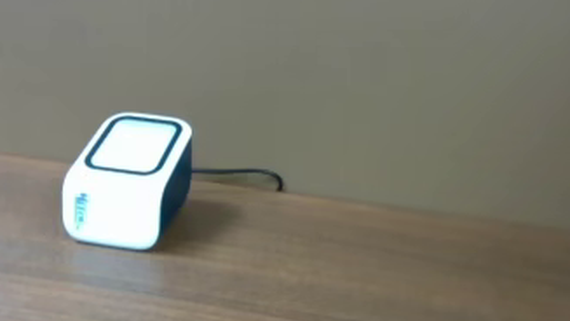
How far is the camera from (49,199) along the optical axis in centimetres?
59.1

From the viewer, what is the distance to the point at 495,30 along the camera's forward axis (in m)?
0.543

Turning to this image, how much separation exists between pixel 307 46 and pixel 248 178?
16.5cm

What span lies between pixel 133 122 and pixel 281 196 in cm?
17.4

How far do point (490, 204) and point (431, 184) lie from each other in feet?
0.228

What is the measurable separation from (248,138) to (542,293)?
341 millimetres

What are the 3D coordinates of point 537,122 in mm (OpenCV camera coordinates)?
(258, -38, 564)

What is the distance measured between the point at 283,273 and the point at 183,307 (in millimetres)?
95

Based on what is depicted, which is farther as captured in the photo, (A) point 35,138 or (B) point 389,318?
(A) point 35,138

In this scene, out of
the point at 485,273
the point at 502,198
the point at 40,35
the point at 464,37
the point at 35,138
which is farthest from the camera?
the point at 35,138

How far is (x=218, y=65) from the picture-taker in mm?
612

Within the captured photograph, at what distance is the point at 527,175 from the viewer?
0.585 meters

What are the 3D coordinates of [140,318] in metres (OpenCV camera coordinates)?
(-0.105, 0.115, 0.412)

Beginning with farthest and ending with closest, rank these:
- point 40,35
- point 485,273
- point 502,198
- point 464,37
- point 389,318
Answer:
point 40,35
point 502,198
point 464,37
point 485,273
point 389,318

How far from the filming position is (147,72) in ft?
2.069

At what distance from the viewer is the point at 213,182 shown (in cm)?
65.4

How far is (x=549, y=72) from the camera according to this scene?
54.5 cm

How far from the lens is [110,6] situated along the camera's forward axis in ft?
2.011

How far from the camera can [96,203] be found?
1.625 feet

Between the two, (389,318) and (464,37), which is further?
(464,37)

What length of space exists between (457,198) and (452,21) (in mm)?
187

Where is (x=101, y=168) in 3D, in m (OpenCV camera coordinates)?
(-0.159, 0.008, 0.507)

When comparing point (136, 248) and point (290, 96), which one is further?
point (290, 96)
